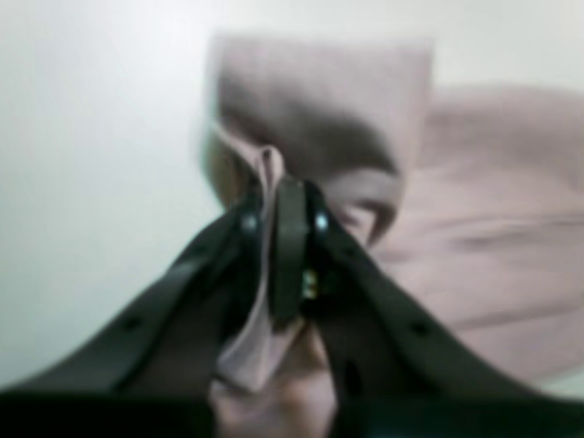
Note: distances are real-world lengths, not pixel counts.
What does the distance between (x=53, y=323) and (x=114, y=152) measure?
0.066 meters

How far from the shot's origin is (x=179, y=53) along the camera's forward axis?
128 mm

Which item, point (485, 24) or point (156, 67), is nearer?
point (156, 67)

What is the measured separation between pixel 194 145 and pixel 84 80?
0.044m

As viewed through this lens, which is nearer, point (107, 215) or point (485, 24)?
point (107, 215)

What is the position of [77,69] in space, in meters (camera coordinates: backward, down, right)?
(-0.115, -0.054, -0.077)

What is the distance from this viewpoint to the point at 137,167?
123 millimetres

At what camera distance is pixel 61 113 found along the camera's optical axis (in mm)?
114

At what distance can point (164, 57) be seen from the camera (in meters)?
0.126

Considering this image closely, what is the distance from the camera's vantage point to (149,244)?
4.93 inches

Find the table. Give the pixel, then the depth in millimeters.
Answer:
[2,182], 109 millimeters

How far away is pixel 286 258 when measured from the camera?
9.6 cm

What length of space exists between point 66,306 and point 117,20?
4.25 inches

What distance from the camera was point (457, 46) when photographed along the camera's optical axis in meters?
0.171

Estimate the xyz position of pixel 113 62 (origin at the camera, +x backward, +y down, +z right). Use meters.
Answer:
(-0.119, -0.058, -0.066)

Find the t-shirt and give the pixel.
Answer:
[518,243]

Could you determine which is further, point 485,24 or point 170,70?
point 485,24

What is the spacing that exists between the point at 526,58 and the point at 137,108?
0.660 ft

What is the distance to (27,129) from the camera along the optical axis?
0.111 metres
